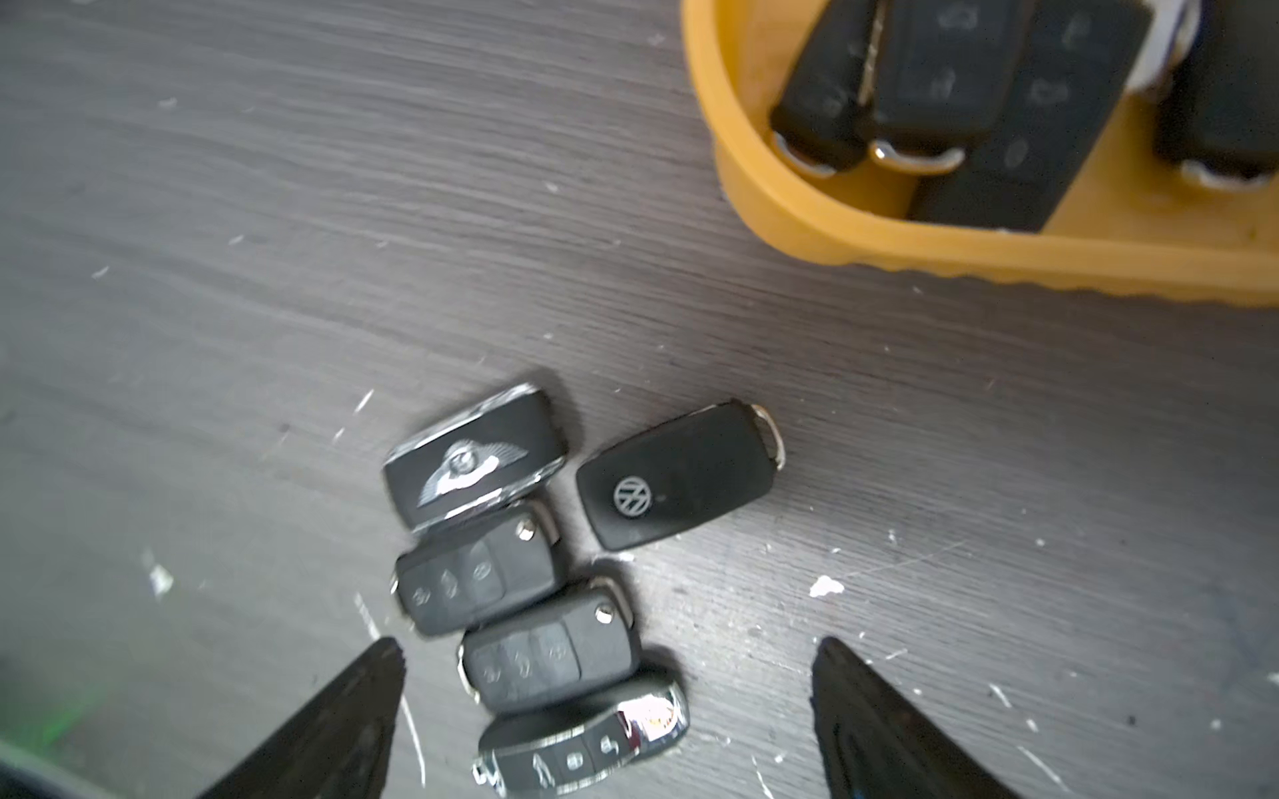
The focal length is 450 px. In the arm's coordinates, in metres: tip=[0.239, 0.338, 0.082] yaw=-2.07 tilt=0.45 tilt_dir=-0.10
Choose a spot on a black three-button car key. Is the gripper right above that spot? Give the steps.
Black three-button car key: at (548, 753)
Spot straight below the gripper: (657, 542)
Gap right in the picture ~ -0.033 m
Gap up in the picture ~ -0.061 m
Picture right, in the arm's axes = (cos(yaw), sin(yaw)) = (cos(-2.07), sin(-2.07)) = (-0.479, -0.878)
Picture up, in the arm's axes = (-sin(yaw), cos(yaw)) = (0.878, -0.479)
Move = gap right * picture right + gap up * picture up = -0.033 * (-0.479, -0.878) + (-0.061) * (0.878, -0.479) = (-0.038, 0.058) m
New position = tip + move = (0.239, 0.338) + (-0.038, 0.058) = (0.201, 0.396) m
Distance to move = sqrt((-0.038)**2 + 0.058**2) = 0.069 m
Lined up (within 0.02 m)? 0.069 >= 0.02, so no
